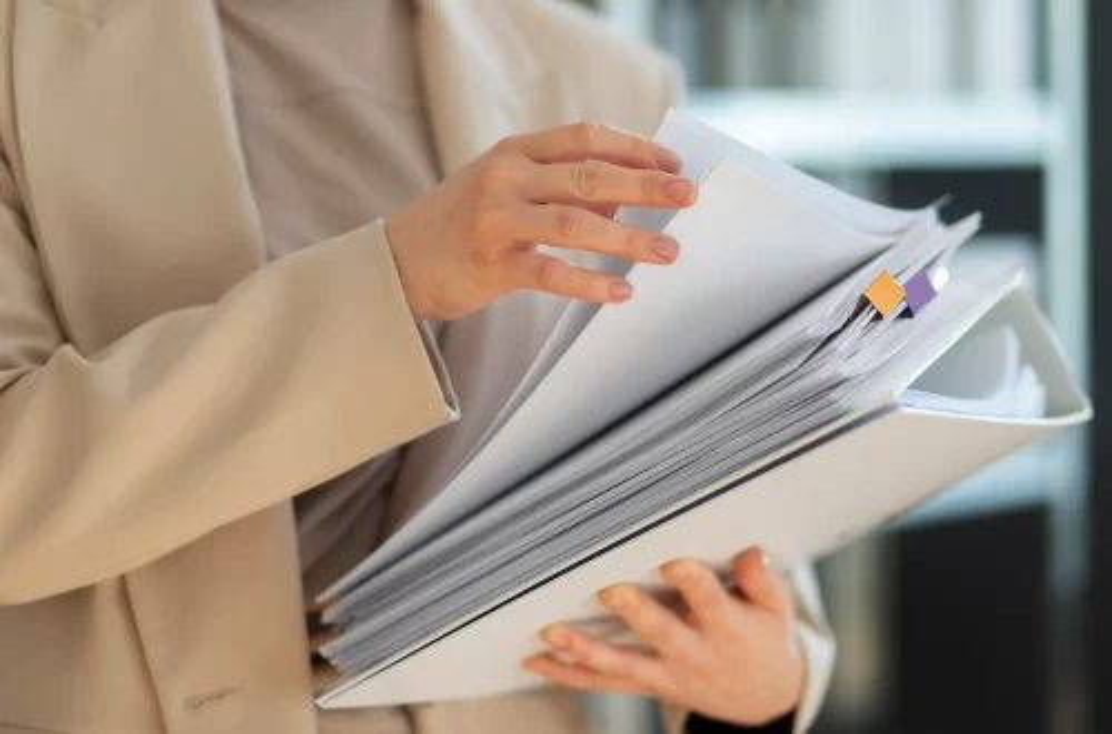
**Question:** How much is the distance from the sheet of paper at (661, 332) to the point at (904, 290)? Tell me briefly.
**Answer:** Roughly 3.8 in in a straight line.

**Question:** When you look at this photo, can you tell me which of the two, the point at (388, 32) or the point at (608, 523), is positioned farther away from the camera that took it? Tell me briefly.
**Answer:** That would be the point at (388, 32).

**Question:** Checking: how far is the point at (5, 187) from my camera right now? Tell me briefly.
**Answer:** I'd estimate 43.3 in.

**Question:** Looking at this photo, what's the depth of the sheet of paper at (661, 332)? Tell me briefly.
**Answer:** I'd estimate 38.3 in.

